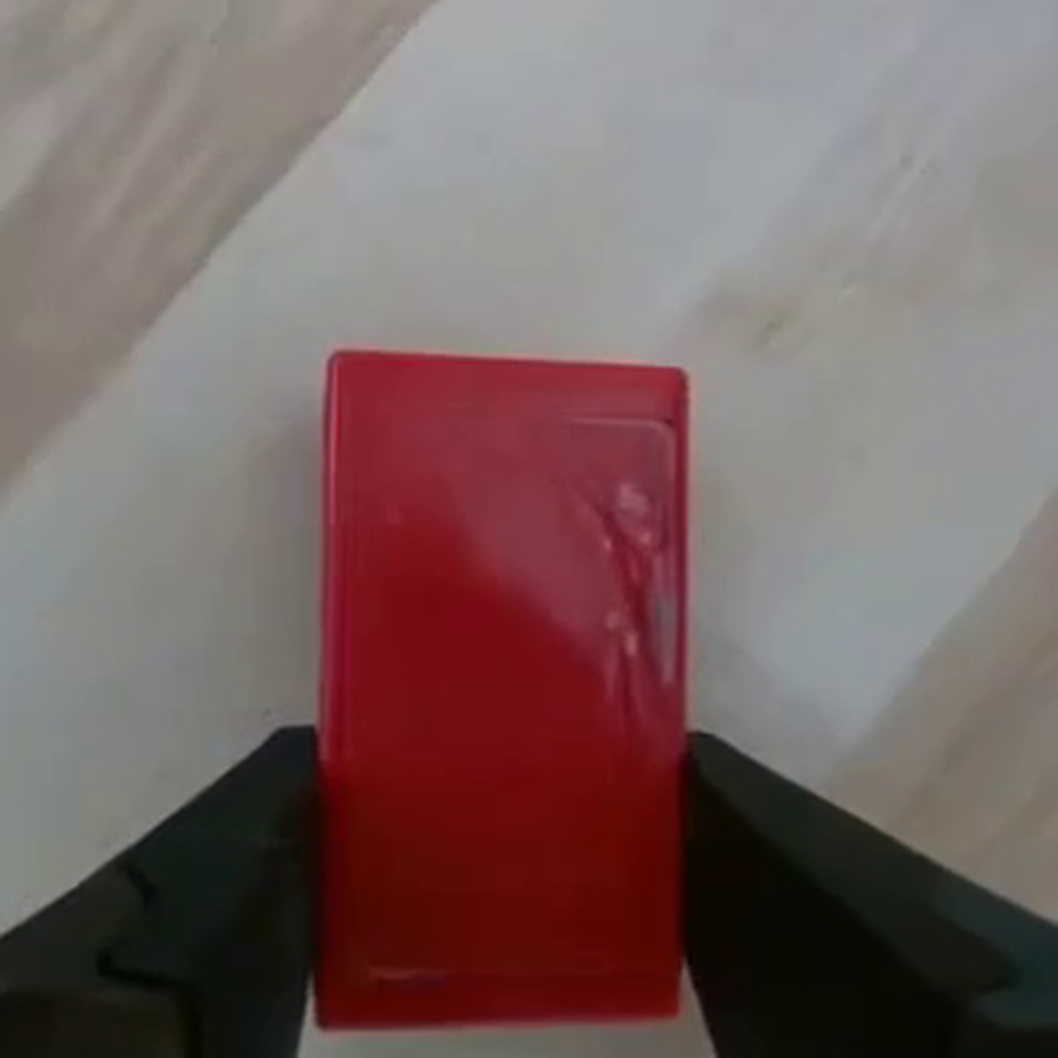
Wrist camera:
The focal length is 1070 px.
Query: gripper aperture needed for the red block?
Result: 3.3 cm.
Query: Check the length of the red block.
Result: 5.8 cm.
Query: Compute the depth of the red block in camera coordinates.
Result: 9.4 cm.
